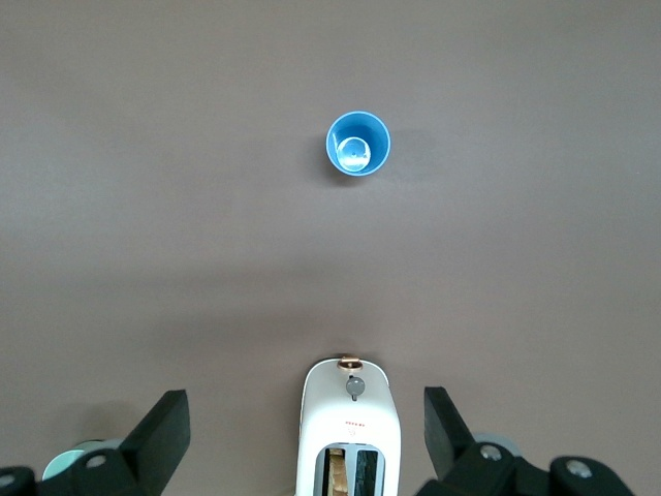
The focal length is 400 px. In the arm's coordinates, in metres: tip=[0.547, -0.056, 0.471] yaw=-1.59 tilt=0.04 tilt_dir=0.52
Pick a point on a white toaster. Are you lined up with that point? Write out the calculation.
White toaster: at (350, 429)
Going straight down, the gripper lands at: (329, 262)
Error right in the picture ≈ 0.027 m
Error up in the picture ≈ -0.191 m
Picture right, in the arm's axes = (cos(yaw), sin(yaw)) = (cos(-1.59), sin(-1.59)) = (-0.019, -1.000)
Picture up, in the arm's axes = (-sin(yaw), cos(yaw)) = (1.000, -0.019)
Move = error right · picture right + error up · picture up = 0.027 · (-0.019, -1.000) + (-0.191) · (1.000, -0.019) = (-0.192, -0.023) m
Target = tip + move = (0.547, -0.056) + (-0.192, -0.023) = (0.355, -0.079) m
Length of the move = √((-0.192)² + (-0.023)²) = 0.193 m
Lined up (within 0.02 m)? 0.193 ≥ 0.02, so no
